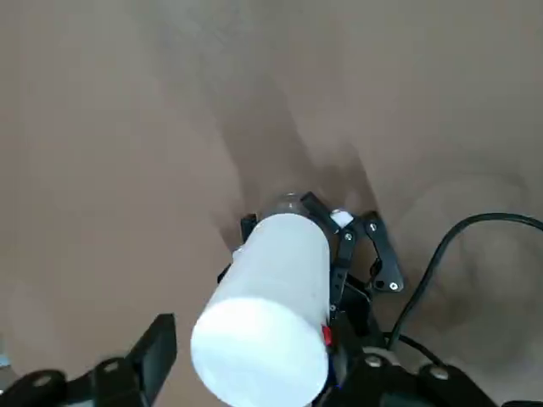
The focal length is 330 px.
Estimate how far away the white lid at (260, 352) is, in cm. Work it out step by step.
Physical span ≈ 5.6 cm
Opposite edges: (191, 352), (326, 352)
Apparent span = 326 - 191 = 135 px
Distance = focal length · physical span / apparent span = 330 · 5.6 / 135 = 13.7 cm
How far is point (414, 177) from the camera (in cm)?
28.1
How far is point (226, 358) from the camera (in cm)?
13.4
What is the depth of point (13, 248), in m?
0.33
